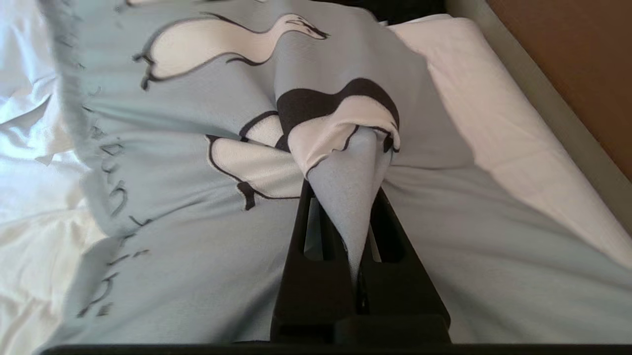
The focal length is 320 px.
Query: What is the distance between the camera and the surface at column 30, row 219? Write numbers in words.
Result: Fifty-eight centimetres.
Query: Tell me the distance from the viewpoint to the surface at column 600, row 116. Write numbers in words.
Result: Fifty-seven centimetres.
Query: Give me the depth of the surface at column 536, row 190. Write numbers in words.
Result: Fifty-four centimetres.
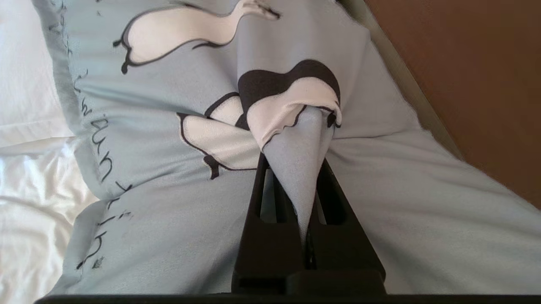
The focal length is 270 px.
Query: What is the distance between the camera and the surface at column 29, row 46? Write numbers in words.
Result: Fifty-four centimetres.
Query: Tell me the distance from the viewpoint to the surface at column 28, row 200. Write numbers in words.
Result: Fifty-five centimetres.
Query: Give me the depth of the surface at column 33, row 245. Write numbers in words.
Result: Fifty-one centimetres.
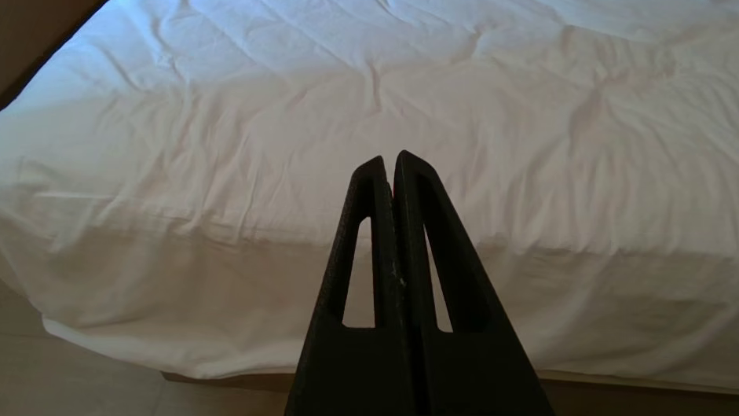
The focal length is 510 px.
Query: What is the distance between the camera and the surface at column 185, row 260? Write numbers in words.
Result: Sixty-one centimetres.
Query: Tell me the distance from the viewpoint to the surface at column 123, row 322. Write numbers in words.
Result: Seventy centimetres.
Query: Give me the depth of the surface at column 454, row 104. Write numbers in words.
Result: Sixty-nine centimetres.
